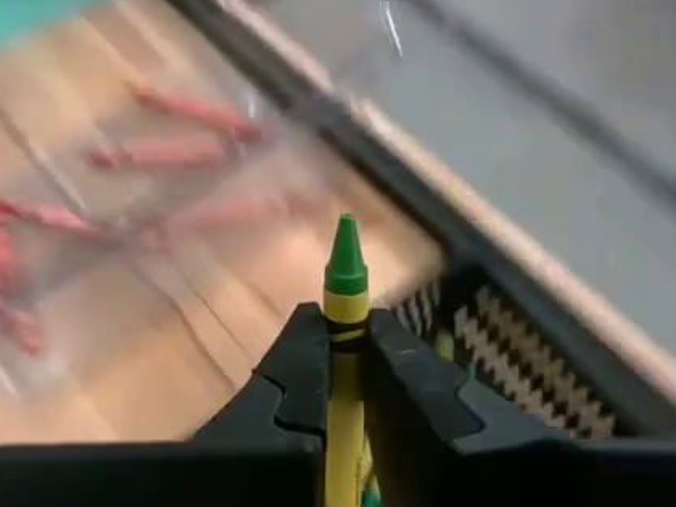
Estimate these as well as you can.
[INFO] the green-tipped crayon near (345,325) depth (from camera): 10 centimeters
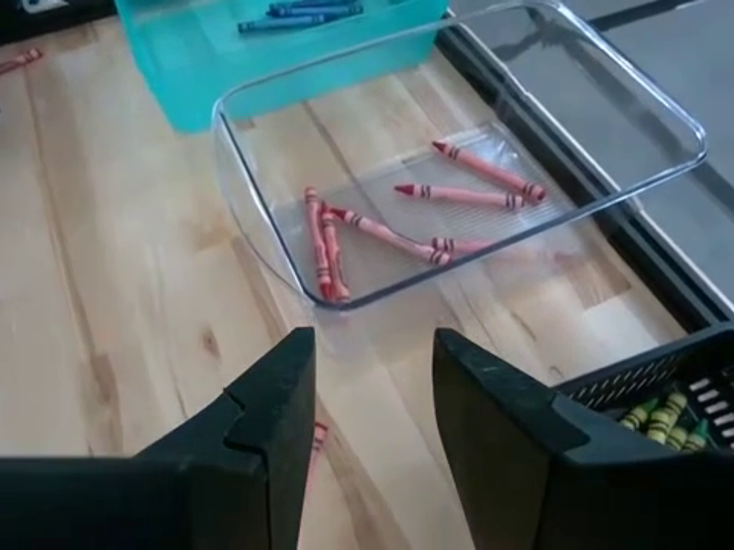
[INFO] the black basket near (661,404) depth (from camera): 29 centimeters
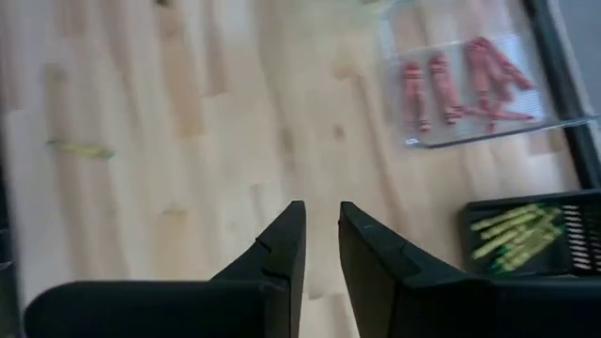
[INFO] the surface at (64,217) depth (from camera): 40 centimeters
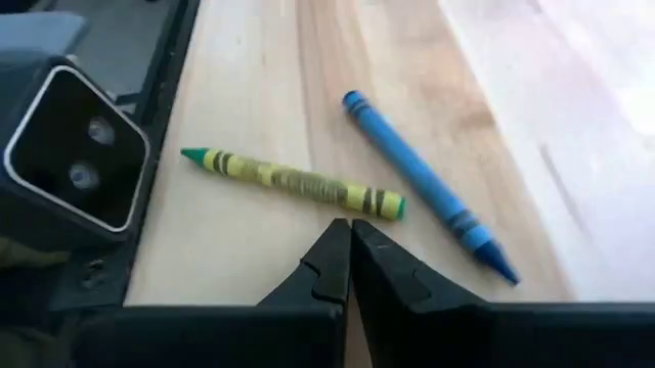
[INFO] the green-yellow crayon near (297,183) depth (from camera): 12 centimeters
